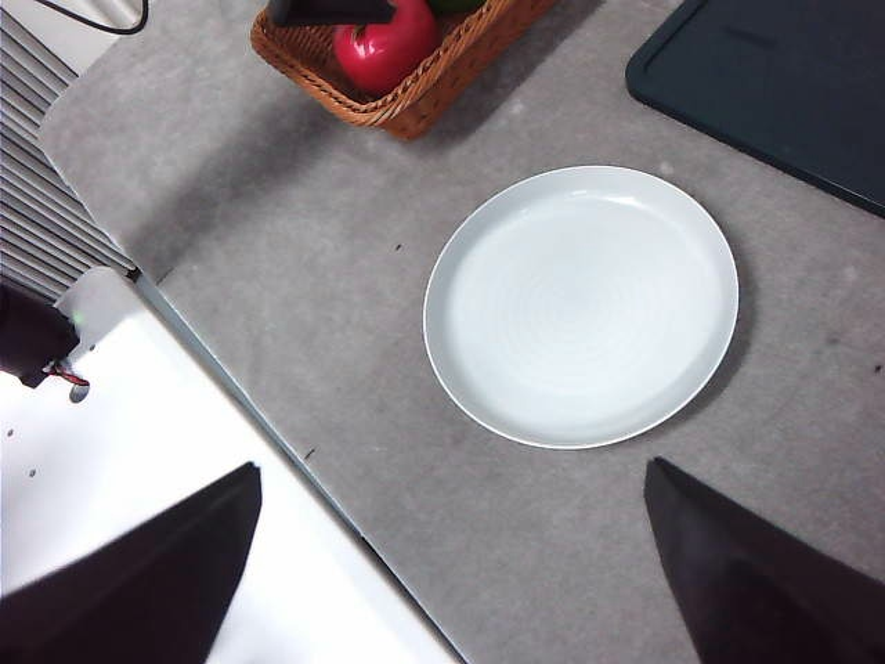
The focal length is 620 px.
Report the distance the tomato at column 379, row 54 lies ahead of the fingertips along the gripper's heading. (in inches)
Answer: 16.2 in
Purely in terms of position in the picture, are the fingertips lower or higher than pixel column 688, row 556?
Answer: higher
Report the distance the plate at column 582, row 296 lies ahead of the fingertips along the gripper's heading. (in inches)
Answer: 10.4 in
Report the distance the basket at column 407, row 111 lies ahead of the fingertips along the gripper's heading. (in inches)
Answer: 14.8 in
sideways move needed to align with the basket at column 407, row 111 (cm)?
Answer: 3.4 cm to the left
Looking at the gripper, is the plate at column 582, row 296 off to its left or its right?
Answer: right
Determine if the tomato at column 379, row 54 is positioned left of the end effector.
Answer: yes
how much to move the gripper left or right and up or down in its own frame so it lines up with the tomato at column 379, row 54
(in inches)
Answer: 2.2 in to the left / 3.7 in up
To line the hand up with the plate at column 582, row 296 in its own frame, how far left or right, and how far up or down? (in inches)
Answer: 3.1 in to the right / 1.9 in down
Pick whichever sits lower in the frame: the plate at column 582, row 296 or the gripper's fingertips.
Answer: the gripper's fingertips
